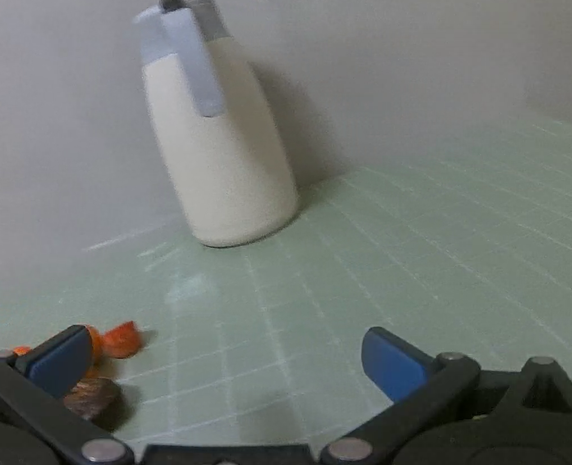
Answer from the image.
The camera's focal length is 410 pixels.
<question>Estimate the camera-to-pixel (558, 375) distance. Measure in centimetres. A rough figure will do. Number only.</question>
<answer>8</answer>
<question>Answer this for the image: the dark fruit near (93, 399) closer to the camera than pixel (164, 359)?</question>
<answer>Yes.</answer>
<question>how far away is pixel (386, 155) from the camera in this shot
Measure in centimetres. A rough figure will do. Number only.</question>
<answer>57</answer>
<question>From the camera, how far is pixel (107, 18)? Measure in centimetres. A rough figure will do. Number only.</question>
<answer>45</answer>
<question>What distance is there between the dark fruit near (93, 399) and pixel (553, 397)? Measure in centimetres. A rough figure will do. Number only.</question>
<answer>24</answer>
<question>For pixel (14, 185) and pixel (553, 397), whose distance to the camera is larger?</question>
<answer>pixel (14, 185)</answer>
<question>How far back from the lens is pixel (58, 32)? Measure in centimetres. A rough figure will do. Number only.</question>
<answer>44</answer>
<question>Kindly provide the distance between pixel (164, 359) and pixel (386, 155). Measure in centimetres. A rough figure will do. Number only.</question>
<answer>42</answer>
